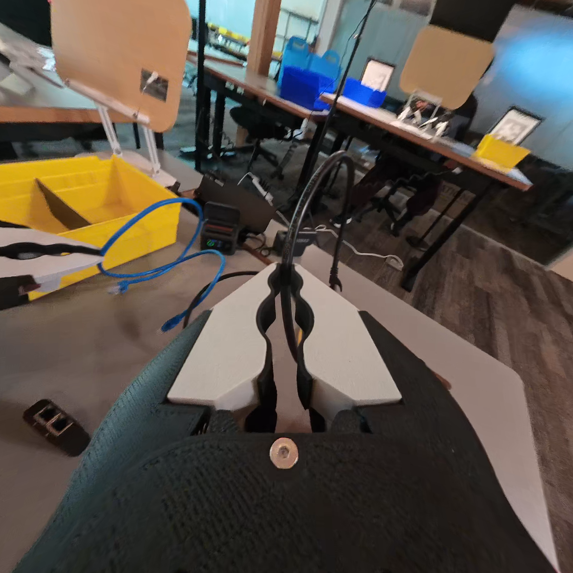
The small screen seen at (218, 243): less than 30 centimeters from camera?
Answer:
No.
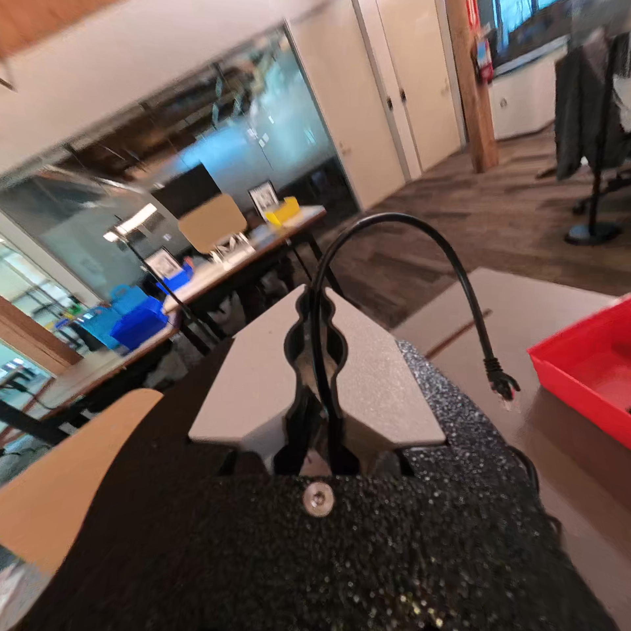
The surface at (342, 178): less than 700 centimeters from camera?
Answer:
Yes.
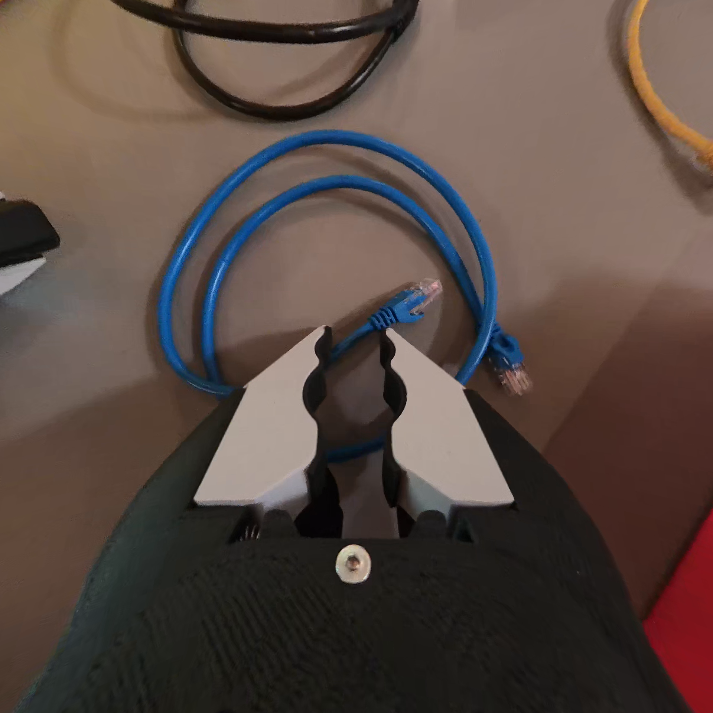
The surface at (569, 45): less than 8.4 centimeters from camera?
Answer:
No.
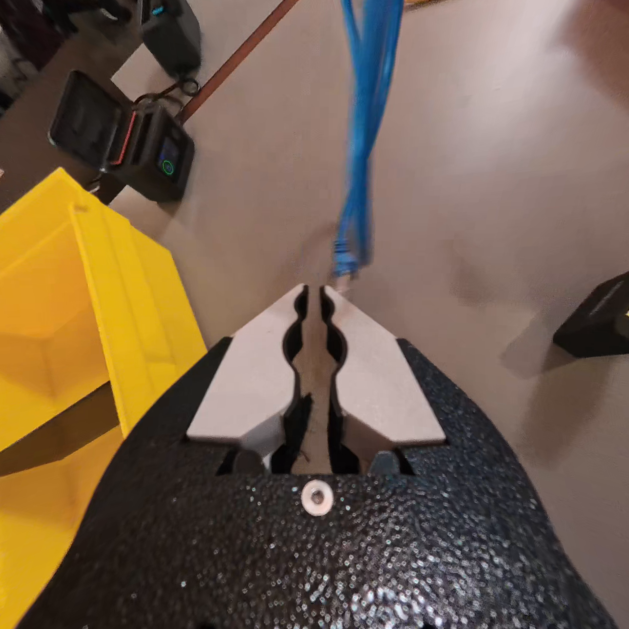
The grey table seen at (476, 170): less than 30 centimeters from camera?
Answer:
Yes.
